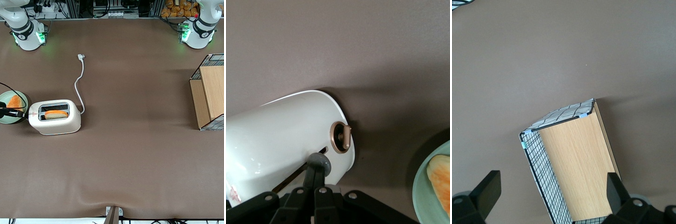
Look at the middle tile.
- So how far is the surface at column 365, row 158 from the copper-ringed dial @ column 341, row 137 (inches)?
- Roughly 3 inches.
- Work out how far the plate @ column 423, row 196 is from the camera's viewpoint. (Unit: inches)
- Roughly 9 inches.
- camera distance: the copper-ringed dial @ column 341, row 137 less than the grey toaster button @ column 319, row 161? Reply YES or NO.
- NO.
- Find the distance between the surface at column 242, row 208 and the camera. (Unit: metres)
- Roughly 0.09 metres.
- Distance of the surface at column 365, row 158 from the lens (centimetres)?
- Roughly 26 centimetres.
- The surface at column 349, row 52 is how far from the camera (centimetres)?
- Roughly 23 centimetres.
